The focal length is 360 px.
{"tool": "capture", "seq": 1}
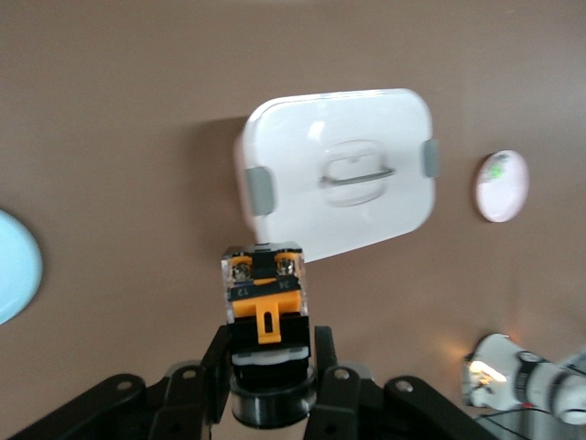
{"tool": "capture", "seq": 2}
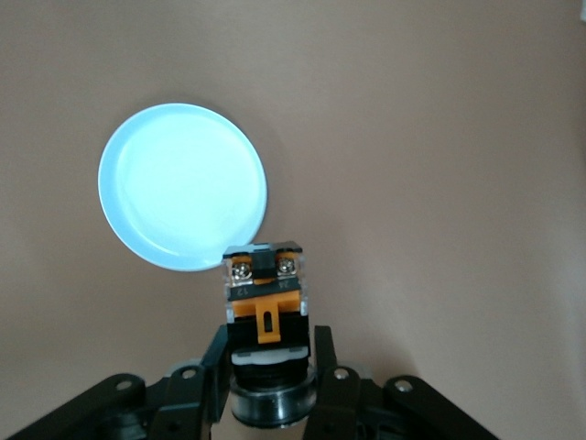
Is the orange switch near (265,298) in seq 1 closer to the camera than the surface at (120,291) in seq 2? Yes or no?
yes

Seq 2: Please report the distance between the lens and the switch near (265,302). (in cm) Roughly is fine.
around 13 centimetres

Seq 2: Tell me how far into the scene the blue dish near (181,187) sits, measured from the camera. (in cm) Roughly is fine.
around 41 centimetres

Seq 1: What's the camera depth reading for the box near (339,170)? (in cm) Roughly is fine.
around 53 centimetres

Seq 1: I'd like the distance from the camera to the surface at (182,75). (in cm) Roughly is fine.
around 56 centimetres

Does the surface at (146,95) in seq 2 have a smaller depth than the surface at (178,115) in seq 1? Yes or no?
yes

